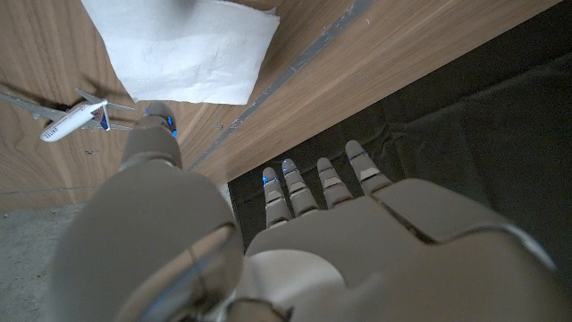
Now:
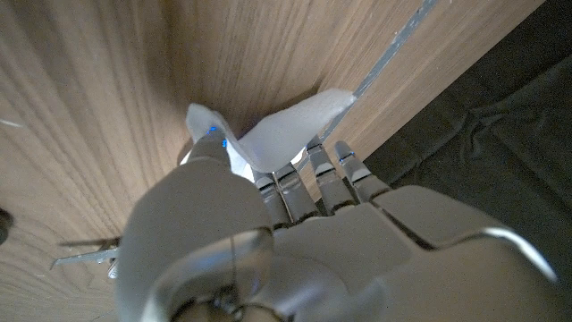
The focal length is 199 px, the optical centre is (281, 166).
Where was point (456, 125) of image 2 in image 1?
[376, 132]
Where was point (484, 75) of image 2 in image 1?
[404, 100]
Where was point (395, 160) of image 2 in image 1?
[330, 146]
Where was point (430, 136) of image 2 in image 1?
[358, 134]
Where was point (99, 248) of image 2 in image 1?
[38, 104]
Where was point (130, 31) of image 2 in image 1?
out of view
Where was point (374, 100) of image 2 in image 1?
[312, 80]
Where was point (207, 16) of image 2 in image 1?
out of view
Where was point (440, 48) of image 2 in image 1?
[366, 59]
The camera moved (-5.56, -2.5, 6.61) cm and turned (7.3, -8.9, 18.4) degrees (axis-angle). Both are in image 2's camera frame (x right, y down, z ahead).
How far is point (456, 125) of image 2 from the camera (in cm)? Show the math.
Same point in image 1: (376, 132)
Lens distortion: small
With the camera's turn undone = (376, 132) rotated by (-7.3, 8.9, -18.4) degrees = (401, 121)
Disparity in x = 401 - 456 = -55 px
Pixels from centre = 401 - 281 = 120 px
Depth = (focal length * move right - pixels from centre * move ahead) / disparity = (199 * (-5.56) - 120 * 6.61) / (-55) = (-1106.44 - 793.2) / (-55) = -1899.64 / (-55) = 34.5 cm
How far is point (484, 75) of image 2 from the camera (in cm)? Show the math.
Same point in image 1: (404, 100)
Lens distortion: small, but non-square pixels can throw off triangulation
Estimated depth ≈ 31.2 cm
